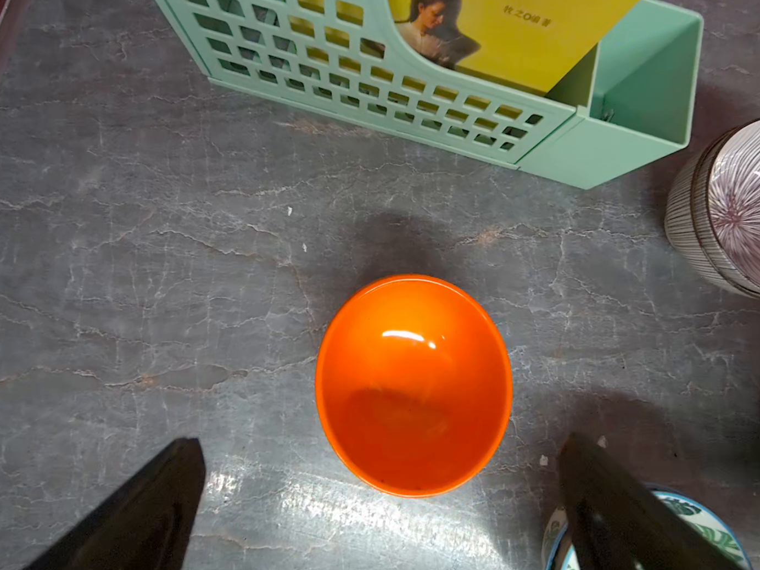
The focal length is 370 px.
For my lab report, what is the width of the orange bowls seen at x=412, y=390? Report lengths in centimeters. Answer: about 11.1 cm
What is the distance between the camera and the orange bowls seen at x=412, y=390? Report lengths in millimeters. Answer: about 249 mm
